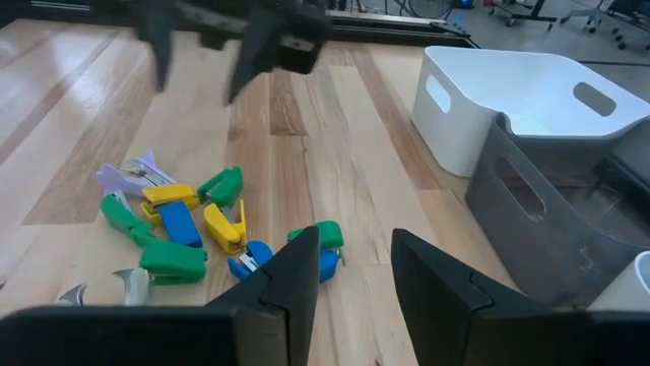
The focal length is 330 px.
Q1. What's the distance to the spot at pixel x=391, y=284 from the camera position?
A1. ~23 centimeters

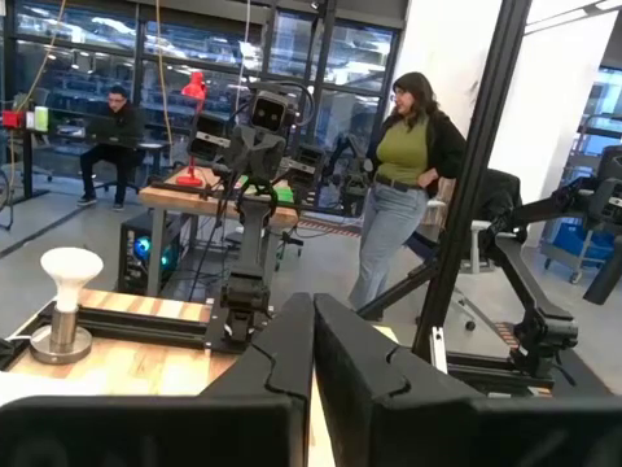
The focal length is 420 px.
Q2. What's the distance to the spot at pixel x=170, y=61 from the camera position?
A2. ~391 centimeters

